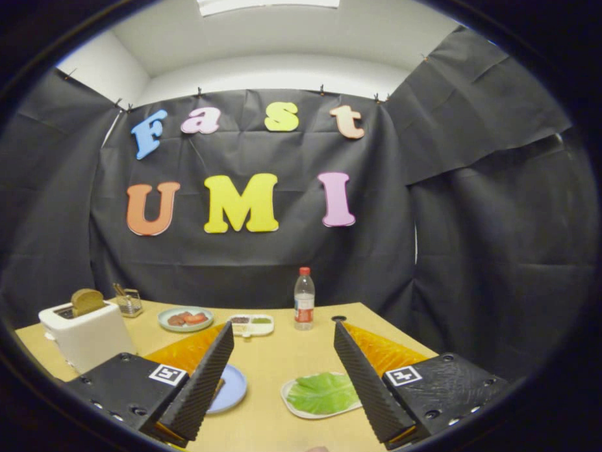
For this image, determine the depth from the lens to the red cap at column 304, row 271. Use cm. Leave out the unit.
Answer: 61.4
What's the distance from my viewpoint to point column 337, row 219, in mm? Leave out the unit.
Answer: 1020
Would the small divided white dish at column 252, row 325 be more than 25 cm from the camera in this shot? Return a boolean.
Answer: True
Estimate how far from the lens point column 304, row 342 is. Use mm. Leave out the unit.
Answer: 488
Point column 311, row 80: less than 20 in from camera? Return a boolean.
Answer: False
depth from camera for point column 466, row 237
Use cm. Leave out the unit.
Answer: 66.5
